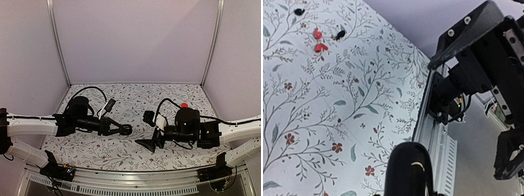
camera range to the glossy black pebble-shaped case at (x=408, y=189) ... 8.0 cm
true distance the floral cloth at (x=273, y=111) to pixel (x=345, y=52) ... 21.6 cm
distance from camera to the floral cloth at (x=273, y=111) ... 26.6 cm
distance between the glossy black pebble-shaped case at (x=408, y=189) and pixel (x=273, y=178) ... 21.5 cm
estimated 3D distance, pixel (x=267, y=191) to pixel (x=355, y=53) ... 33.4 cm
